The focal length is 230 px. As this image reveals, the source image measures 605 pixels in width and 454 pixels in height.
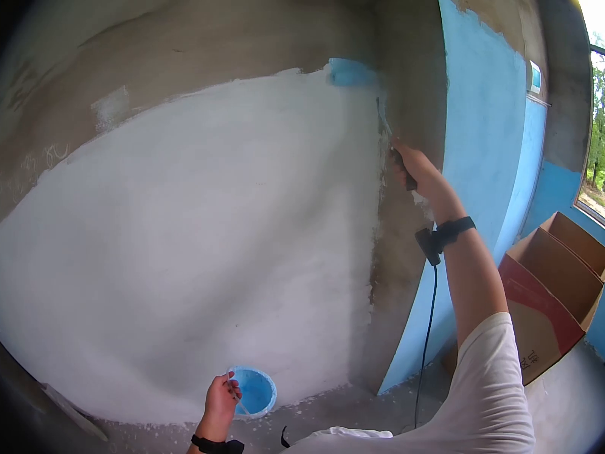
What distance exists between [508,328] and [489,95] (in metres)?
0.476

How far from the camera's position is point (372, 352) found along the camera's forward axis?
1.011m

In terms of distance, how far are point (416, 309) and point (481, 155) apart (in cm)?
50.0

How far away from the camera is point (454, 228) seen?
315 mm

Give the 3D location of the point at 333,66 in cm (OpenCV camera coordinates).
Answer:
(6.1, -34.3, 41.3)

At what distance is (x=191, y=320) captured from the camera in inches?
25.32

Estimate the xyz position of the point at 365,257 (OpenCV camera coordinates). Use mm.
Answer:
(209, 102, 752)

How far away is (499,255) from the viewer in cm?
142.0

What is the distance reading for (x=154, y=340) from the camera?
2.105 ft

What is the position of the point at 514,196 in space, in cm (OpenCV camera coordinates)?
(145.5, -18.8, 110.1)

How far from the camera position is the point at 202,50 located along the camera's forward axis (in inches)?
12.72

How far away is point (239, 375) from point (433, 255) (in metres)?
0.666

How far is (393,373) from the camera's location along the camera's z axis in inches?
39.56

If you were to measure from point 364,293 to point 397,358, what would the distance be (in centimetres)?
38.5

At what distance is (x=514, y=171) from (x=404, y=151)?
20.76 inches

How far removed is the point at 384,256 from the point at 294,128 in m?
0.466

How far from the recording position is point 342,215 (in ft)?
2.082

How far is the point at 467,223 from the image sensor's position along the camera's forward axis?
0.307 meters
